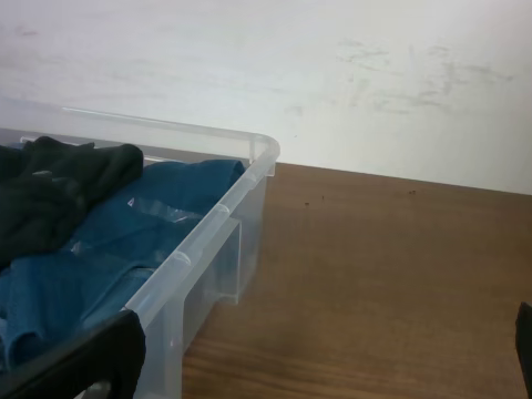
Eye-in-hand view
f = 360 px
Tell me if the blue cloth @ (x=45, y=299) is further right than the fingers. Yes or no?
no
Tell me if the black garment @ (x=33, y=186) is further right than the fingers. Yes or no?
no
Along the approach direction, how far is the black garment @ (x=33, y=186) past the fingertips in centimetres? Reply in plain English.
The axial distance from the jaws to the black garment @ (x=33, y=186) is 15.5 cm.
Estimate depth: the blue cloth @ (x=45, y=299). In centimetres, please. Reply in plain English.
The distance between the lens and the blue cloth @ (x=45, y=299) is 19.2 cm.
